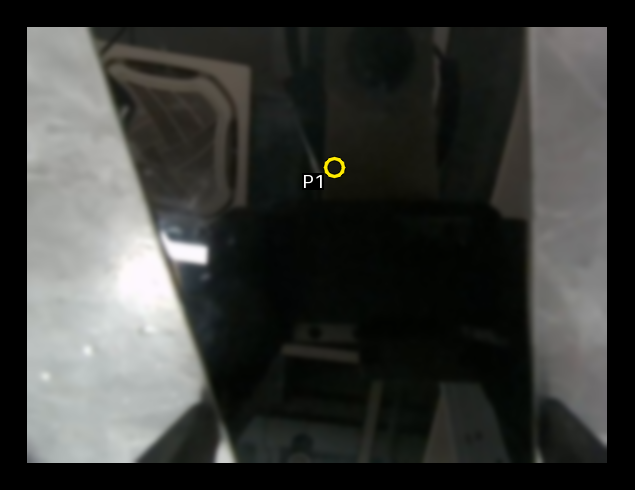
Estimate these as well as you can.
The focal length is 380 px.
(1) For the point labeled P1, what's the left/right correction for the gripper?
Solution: Left: 0.6 cm
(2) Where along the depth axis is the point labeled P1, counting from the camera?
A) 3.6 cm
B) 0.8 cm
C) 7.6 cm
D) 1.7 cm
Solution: C
